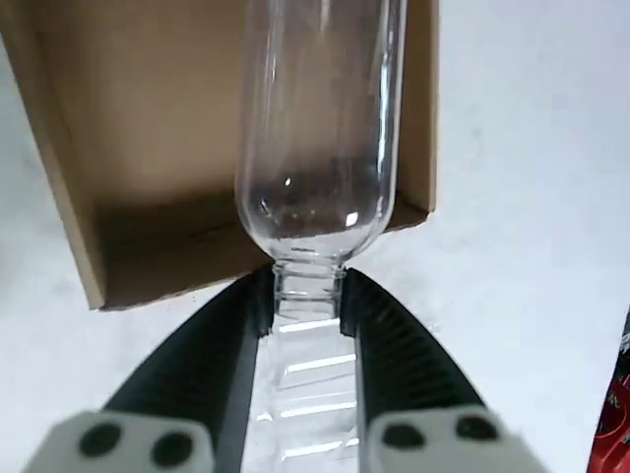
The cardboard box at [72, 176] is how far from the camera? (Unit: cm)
16.9

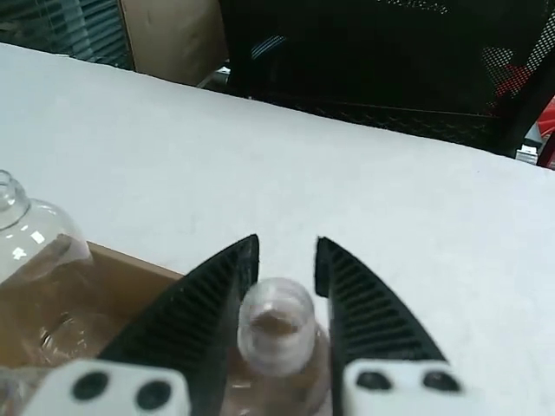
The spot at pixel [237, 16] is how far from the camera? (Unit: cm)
53.4

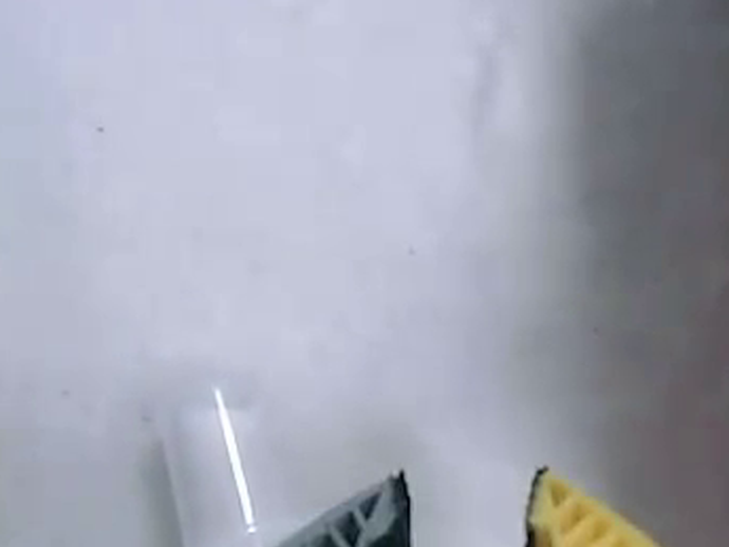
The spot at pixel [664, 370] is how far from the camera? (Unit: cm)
15.8

